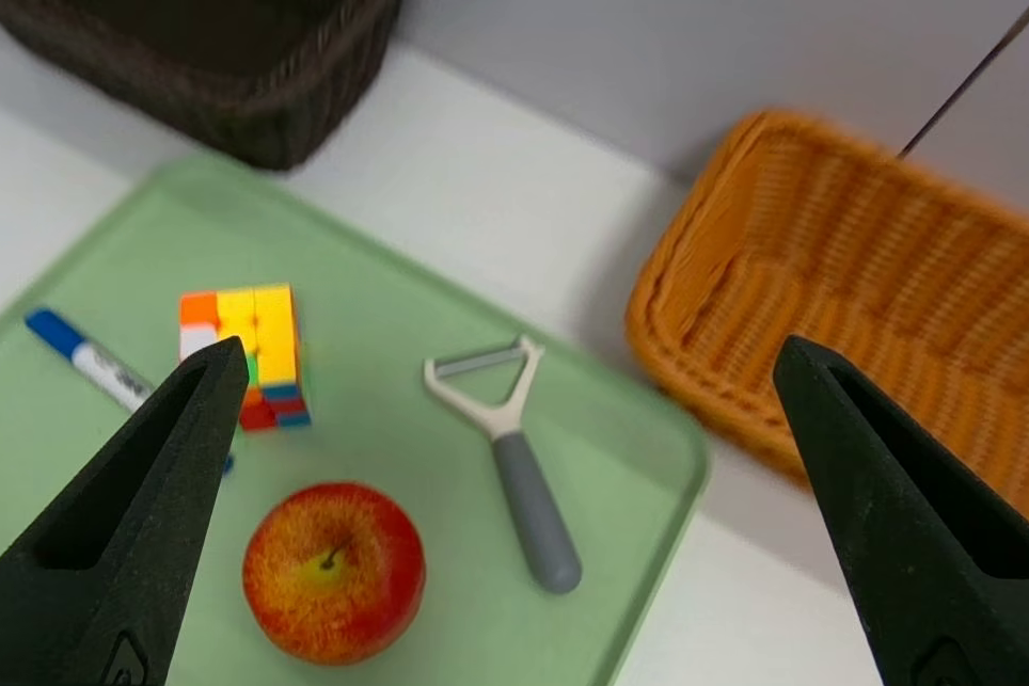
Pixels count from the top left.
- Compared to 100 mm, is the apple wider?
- No.
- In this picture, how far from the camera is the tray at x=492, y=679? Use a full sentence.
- Seen from the camera, the tray at x=492, y=679 lies at a depth of 332 mm.
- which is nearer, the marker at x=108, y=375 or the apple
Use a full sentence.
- In the comparison between the marker at x=108, y=375 and the apple, the closer to the camera is the apple.
